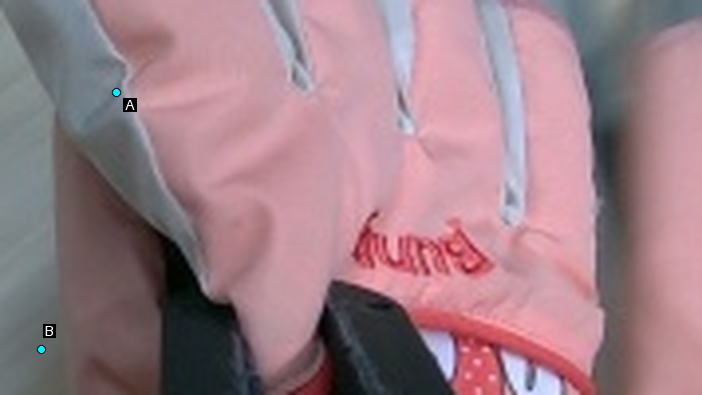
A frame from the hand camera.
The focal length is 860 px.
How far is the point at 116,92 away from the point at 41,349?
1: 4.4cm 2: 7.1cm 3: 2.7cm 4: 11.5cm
4
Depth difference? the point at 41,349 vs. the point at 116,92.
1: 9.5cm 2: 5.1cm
1
